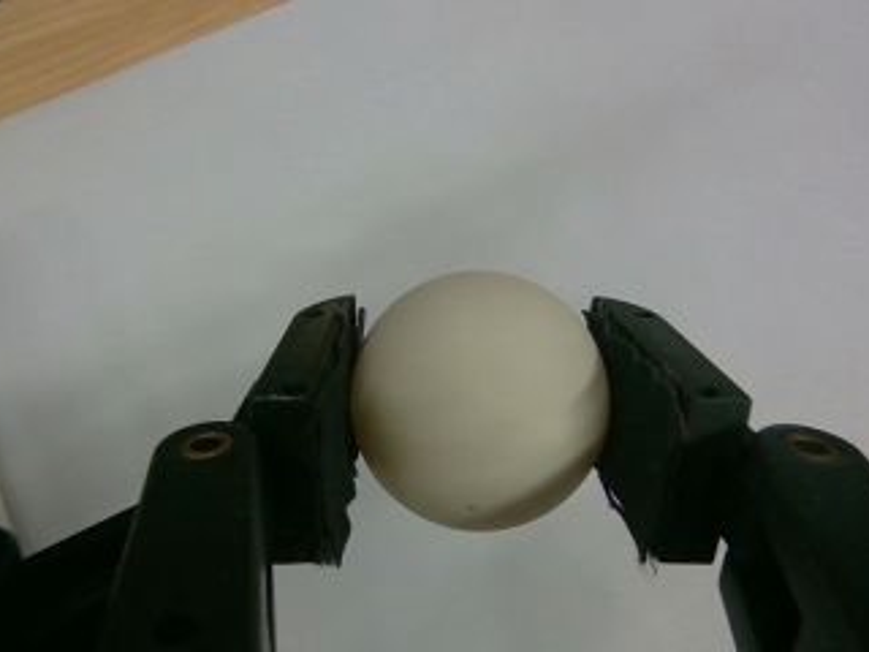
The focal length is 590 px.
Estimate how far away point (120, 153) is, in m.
0.258
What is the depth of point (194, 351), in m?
0.228
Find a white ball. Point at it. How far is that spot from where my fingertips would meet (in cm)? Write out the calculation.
Where the fingertips would meet: at (468, 365), depth: about 11.4 cm
White ball: at (479, 387), depth: about 8.2 cm
Ahead = object depth - fingertip depth = 8.2 - 11.4 = -3.2 cm
Right of the fingertips: about -0.1 cm
Down from the fingertips: about 0.1 cm
Total distance = sqrt(ahead^2 + right^2 + down^2) = sqrt((-3.2)^2 + (-0.1)^2 + 0.1^2) = 3.2 cm
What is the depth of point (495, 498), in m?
0.082
